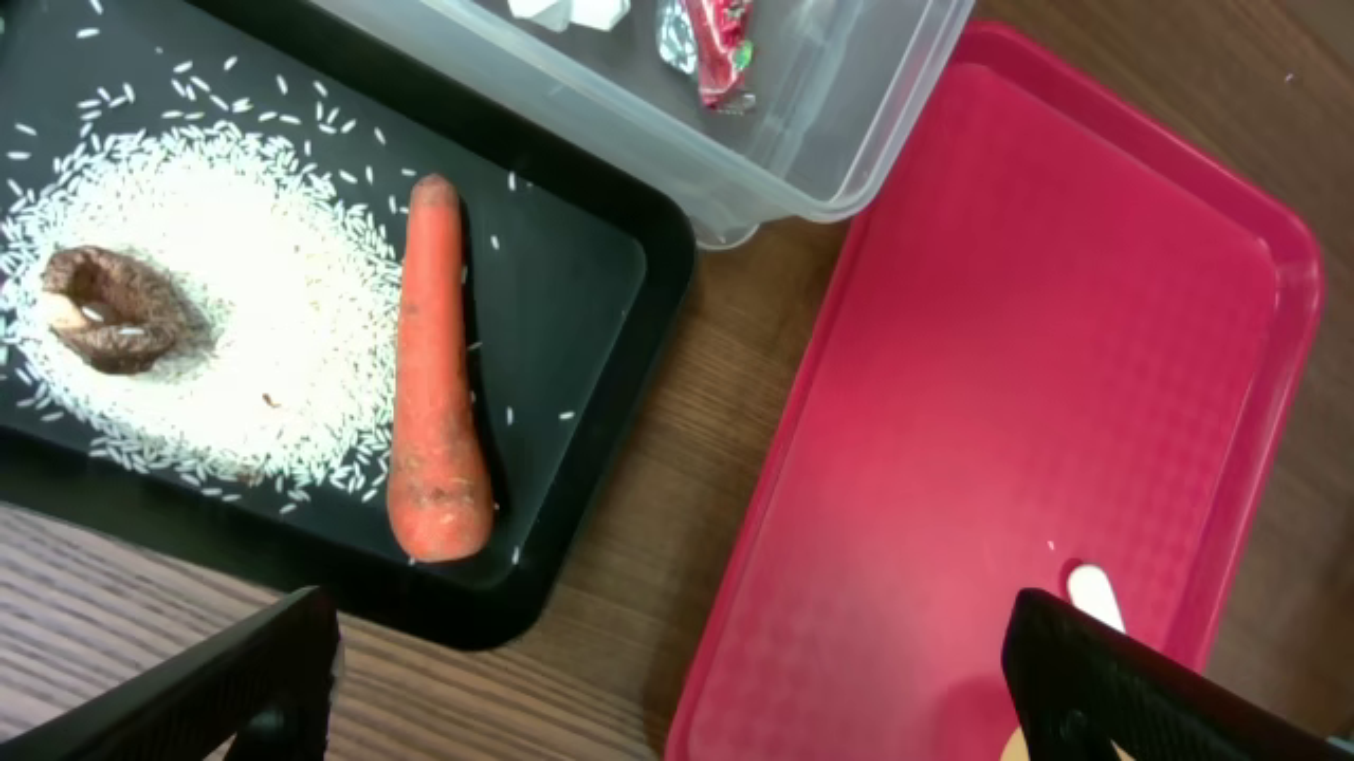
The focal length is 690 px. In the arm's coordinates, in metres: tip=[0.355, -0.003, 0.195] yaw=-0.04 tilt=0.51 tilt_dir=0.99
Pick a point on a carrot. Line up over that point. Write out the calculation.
Carrot: pixel (438, 499)
Going straight down, the gripper lands at: (544, 448)
Error right in the image: about -0.041 m
Error up in the image: about -0.013 m
Image right, in the arm's axes = (cos(yaw), sin(yaw)) = (cos(-0.04), sin(-0.04)) = (0.999, -0.040)
Image up, in the arm's axes = (-sin(yaw), cos(yaw)) = (0.040, 0.999)
Move = error right * image right + error up * image up = -0.041 * (0.999, -0.040) + (-0.013) * (0.040, 0.999) = (-0.041, -0.011) m
New position = tip + move = (0.355, -0.003) + (-0.041, -0.011) = (0.314, -0.014) m
Length of the move = sqrt((-0.041)^2 + (-0.011)^2) = 0.042 m
Lined up before moving (within 0.02 m)? 0.042 >= 0.02, so no
